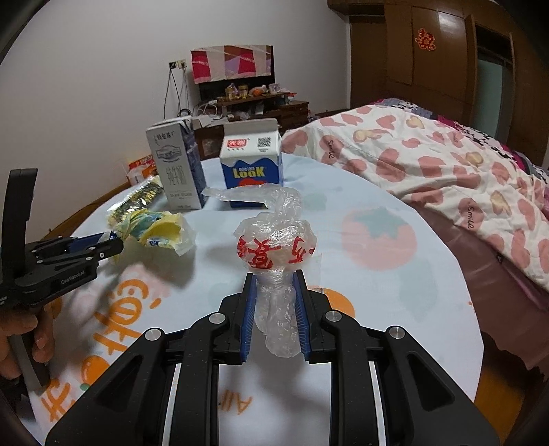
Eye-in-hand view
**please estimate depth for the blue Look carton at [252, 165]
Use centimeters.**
about 25.0 centimeters

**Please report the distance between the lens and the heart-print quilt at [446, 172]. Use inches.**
about 19.2 inches

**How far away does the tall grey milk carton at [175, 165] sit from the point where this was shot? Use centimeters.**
about 25.3 centimeters

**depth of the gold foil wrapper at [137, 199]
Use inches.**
about 11.6 inches

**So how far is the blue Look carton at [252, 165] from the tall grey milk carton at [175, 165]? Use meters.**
about 0.105 meters

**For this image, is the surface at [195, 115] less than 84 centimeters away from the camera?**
no

